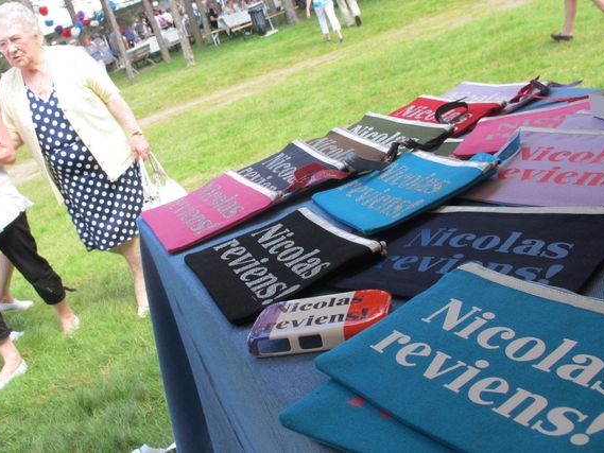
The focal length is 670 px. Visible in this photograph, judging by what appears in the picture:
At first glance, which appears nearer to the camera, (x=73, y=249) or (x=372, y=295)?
(x=372, y=295)

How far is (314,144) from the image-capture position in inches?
81.4

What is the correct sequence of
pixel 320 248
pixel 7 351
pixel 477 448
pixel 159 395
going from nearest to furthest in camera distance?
pixel 477 448, pixel 320 248, pixel 159 395, pixel 7 351

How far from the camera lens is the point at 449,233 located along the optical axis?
3.96 feet

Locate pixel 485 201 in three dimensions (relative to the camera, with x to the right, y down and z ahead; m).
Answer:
(0.37, -0.05, 1.35)

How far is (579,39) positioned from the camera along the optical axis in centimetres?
708

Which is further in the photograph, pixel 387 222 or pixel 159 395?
pixel 159 395

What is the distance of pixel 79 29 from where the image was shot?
23.9 m

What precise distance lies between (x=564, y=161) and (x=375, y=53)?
10.3 meters

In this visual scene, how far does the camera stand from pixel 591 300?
2.75 feet

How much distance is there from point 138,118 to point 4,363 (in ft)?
34.7

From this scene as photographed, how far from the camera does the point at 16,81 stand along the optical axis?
3.62m

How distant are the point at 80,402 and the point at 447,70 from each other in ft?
20.1

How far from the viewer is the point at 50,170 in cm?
382

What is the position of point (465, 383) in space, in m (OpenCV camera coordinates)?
(0.18, 0.18, 0.75)

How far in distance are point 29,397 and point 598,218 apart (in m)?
3.30

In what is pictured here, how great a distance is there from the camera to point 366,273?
3.81ft

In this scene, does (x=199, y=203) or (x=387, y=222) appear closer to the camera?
(x=387, y=222)

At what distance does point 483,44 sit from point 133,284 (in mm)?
6113

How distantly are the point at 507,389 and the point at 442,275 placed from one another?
13.5 inches

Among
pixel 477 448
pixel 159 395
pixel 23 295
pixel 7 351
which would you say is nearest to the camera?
pixel 477 448

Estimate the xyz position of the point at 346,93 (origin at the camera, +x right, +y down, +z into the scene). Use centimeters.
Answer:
(58, -173, 873)

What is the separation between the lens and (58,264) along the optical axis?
585 cm
